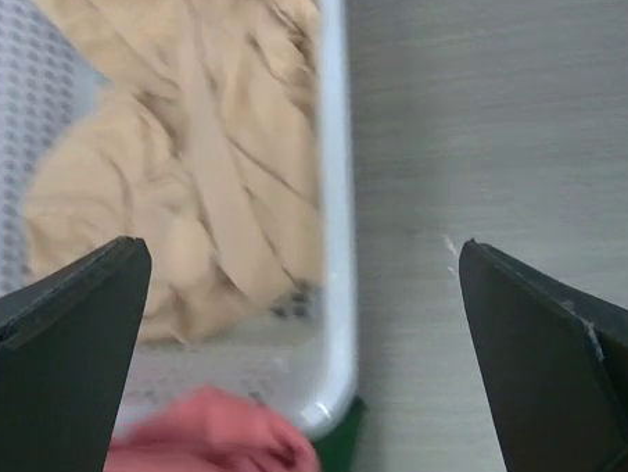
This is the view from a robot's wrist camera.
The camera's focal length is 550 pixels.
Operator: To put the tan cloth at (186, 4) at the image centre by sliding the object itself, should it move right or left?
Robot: right
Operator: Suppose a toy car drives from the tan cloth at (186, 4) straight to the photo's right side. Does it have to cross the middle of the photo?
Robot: yes
